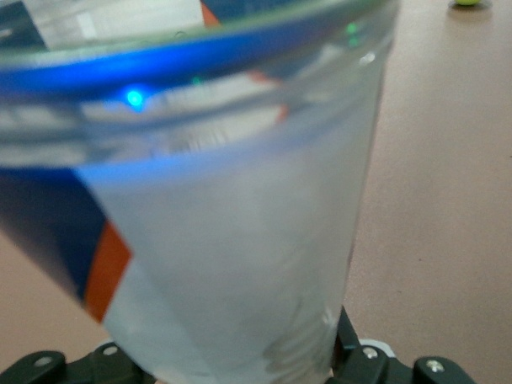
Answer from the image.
on the wrist cam picture how far up or down is the can seen at column 235, row 253 from where the fingers aim
Answer in inches. Round it.
up by 2 inches
